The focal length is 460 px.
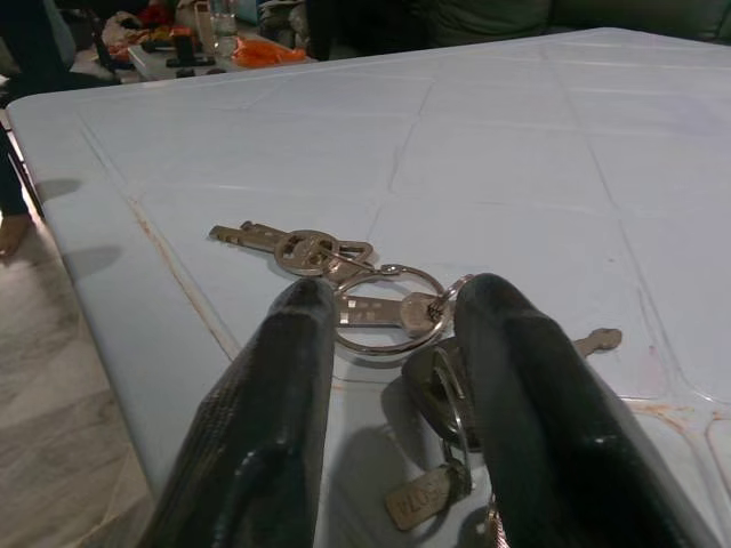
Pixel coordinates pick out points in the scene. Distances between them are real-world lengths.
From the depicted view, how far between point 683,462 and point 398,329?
0.08m

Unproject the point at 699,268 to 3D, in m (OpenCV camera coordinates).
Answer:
(0.130, 0.000, 0.178)

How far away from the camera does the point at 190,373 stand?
13.8cm

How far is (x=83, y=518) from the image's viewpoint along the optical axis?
2.589 ft

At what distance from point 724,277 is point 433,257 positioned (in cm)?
11.0

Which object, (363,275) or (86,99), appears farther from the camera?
(86,99)

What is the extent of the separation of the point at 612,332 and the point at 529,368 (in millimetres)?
99

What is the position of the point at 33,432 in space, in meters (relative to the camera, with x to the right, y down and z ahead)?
(-0.653, 0.323, 0.908)

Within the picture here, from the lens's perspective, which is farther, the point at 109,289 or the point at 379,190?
the point at 379,190

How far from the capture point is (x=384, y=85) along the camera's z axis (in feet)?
1.24

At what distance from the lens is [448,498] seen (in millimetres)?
105

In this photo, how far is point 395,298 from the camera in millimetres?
165

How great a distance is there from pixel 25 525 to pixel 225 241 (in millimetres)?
902

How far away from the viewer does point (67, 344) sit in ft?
3.54

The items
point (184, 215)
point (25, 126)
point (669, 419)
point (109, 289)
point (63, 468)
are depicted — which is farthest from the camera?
point (63, 468)

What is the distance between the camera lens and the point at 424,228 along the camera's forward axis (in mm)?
198

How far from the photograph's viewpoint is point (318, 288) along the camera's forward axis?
0.318ft

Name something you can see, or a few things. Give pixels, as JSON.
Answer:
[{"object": "ring", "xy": [388, 308]}]
